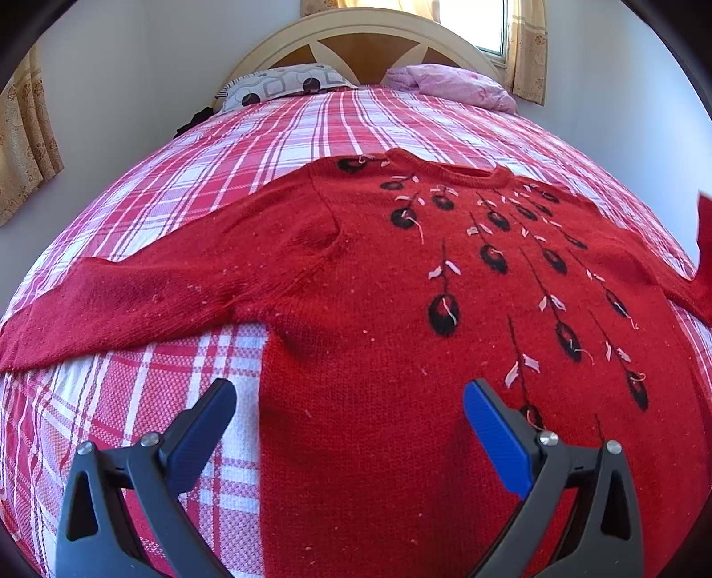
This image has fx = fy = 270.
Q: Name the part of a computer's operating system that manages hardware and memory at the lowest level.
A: The kernel
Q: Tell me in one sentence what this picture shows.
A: A red knitted sweater with dark, dangling decorations lies spread out on a bed with a pink and white plaid cover, seen between two gripper jaws.
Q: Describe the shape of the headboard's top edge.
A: A rounded arch
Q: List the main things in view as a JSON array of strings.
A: ["sweater", "bed", "plaid bedspread", "pillows", "headboard", "curtains", "window", "gripper jaws"]
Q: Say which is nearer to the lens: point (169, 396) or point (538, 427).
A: Point (538, 427).
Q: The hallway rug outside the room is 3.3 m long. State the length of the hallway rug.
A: 3.3 m
